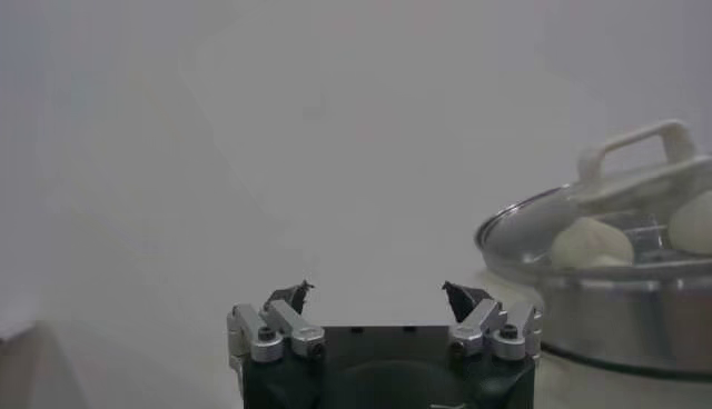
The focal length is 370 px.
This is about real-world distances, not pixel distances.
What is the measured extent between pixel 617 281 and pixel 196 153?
549mm

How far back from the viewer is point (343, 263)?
0.601 meters

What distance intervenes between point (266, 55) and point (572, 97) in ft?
1.643

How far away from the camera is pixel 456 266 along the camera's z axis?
2.031 ft

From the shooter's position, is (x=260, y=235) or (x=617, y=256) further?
(x=260, y=235)

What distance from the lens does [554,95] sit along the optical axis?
0.599 metres

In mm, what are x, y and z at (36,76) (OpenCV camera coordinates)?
(-479, -193, 539)

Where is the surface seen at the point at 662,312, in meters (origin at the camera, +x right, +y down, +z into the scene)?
(0.173, 0.061, 0.206)

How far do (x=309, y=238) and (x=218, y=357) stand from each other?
249mm

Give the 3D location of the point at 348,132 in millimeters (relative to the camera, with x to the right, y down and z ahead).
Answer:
(-15, -115, 576)

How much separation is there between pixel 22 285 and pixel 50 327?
78 millimetres

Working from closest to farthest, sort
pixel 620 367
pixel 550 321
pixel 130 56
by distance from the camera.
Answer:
1. pixel 620 367
2. pixel 550 321
3. pixel 130 56

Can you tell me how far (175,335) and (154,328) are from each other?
0.035 meters

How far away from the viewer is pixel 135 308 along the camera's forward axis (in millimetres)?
581

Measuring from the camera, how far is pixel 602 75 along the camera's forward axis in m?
0.606

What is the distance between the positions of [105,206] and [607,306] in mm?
648

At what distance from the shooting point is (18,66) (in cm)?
53.7

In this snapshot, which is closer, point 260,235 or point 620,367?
point 620,367

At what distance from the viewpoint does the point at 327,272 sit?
0.601 m

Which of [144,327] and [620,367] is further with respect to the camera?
[144,327]

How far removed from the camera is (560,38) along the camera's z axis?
1.932 feet

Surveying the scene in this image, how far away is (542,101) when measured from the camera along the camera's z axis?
1.962 ft

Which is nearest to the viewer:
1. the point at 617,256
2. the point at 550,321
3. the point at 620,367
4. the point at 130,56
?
the point at 620,367
